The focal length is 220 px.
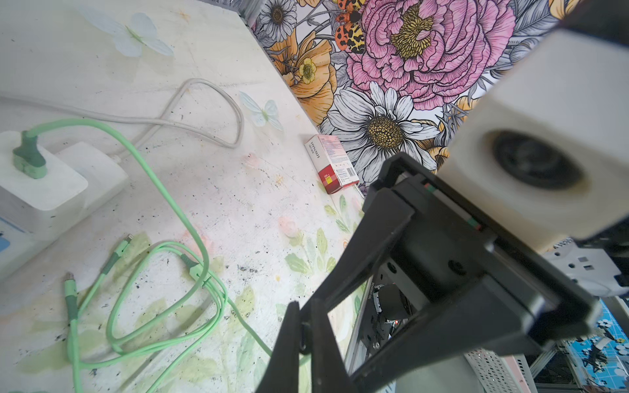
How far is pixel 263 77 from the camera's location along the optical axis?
0.556 m

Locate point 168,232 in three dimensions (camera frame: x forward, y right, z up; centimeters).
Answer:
(25.8, -16.3, -4.6)

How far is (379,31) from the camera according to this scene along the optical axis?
1.851 ft

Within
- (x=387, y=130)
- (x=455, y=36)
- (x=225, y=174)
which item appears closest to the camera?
(x=225, y=174)

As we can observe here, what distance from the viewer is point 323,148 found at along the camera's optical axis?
0.521 metres

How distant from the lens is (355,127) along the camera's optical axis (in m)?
0.675

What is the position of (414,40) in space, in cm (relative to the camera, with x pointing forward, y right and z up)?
(53.5, 25.8, 34.1)

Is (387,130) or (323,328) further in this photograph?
(387,130)

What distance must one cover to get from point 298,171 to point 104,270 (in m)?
0.348

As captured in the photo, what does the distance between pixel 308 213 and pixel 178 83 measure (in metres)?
0.310

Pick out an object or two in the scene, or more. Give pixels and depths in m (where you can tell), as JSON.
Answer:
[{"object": "green cable", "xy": [195, 269]}, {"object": "small red-and-white carton", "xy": [332, 163], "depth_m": 0.518}]

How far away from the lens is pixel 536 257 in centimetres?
9.8

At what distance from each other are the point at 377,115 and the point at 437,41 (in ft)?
0.656

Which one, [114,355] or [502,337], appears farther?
[114,355]

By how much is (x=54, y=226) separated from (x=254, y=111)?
0.363 metres

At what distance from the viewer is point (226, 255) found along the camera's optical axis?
0.968 ft

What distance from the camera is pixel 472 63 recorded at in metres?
0.496

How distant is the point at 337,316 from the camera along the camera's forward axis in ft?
1.272
